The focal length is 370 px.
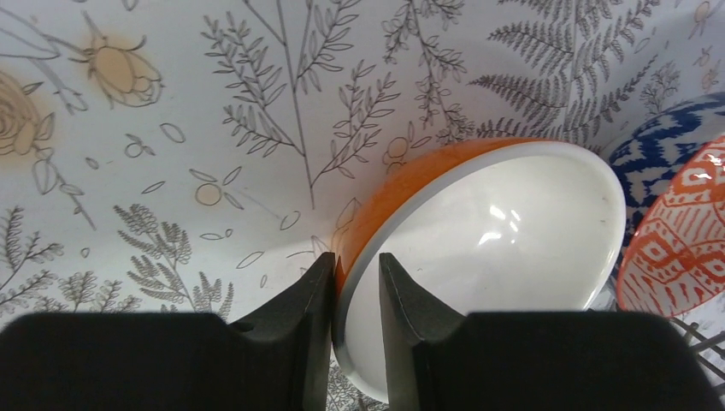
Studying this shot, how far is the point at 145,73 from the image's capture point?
0.113m

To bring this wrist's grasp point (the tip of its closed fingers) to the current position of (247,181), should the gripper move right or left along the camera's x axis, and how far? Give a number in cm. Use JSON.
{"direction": "left", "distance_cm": 4.2}

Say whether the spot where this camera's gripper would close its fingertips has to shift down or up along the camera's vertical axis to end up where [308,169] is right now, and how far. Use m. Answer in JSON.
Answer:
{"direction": "up", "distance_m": 0.034}

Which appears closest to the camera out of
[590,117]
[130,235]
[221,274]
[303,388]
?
[303,388]

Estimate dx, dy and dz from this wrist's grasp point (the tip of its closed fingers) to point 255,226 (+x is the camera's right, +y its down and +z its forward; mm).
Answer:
(-42, -12, 1)

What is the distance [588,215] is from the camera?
0.155 m

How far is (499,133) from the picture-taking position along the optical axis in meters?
0.168

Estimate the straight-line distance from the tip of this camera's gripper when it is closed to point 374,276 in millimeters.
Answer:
24

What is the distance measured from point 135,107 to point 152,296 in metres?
0.078

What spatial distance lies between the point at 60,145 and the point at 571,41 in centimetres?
19.7

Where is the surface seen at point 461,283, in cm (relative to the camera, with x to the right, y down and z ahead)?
(5.1, 3.9, 19.4)

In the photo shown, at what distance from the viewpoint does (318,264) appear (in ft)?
0.411

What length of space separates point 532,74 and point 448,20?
0.049 meters

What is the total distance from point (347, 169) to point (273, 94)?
0.042 m

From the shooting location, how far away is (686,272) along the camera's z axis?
201mm

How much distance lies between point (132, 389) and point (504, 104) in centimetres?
16.6

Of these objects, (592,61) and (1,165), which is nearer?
(1,165)

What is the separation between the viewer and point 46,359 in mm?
32

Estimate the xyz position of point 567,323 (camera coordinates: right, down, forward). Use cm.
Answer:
(1.9, 1.1, 3.4)

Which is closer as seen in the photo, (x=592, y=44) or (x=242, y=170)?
(x=242, y=170)

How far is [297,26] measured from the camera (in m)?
0.120

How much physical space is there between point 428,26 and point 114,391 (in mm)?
140

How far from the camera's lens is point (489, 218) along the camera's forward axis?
18.1cm

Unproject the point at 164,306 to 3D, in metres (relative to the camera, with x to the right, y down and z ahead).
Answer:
(-0.085, 0.041, 0.155)

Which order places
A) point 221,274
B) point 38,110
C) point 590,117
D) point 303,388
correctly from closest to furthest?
point 303,388 → point 38,110 → point 221,274 → point 590,117

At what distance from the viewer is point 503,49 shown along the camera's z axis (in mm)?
148

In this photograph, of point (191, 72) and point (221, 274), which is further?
point (221, 274)
